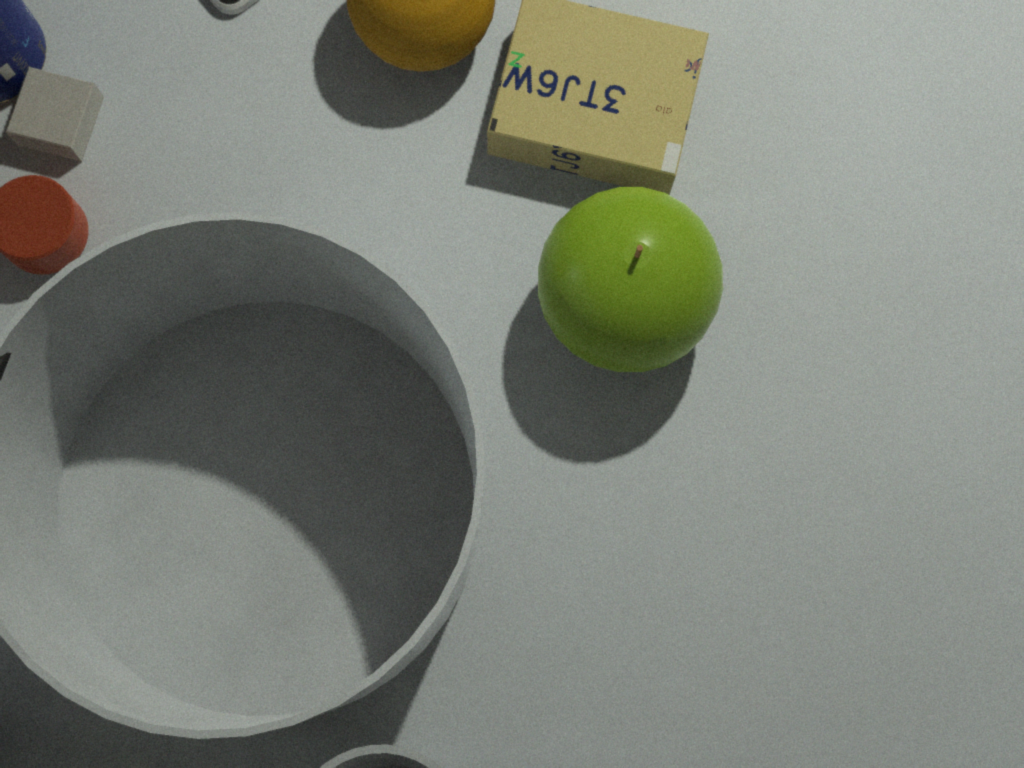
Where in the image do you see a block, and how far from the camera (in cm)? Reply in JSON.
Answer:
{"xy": [55, 114], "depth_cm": 67.3}

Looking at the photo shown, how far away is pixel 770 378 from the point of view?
0.667 metres

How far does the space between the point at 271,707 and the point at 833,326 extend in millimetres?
309

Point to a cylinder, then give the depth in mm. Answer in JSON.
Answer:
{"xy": [40, 225], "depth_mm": 654}

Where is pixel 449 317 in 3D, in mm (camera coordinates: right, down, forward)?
(-29, -31, 672)

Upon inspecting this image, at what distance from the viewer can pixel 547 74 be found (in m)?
0.665

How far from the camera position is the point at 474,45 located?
0.669 m

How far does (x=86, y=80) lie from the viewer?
695mm

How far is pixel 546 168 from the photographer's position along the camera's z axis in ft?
2.256

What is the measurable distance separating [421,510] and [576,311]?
0.388ft

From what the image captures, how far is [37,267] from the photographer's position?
66.2cm

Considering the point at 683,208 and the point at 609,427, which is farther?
the point at 609,427

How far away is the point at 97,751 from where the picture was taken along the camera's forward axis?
0.630m

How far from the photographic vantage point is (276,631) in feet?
2.091

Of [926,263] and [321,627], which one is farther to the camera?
[926,263]

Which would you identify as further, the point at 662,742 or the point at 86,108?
the point at 86,108

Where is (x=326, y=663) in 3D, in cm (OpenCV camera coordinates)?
(-8.2, 12.3, 63.5)

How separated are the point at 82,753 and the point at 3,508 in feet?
0.404

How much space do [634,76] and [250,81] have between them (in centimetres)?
18.6
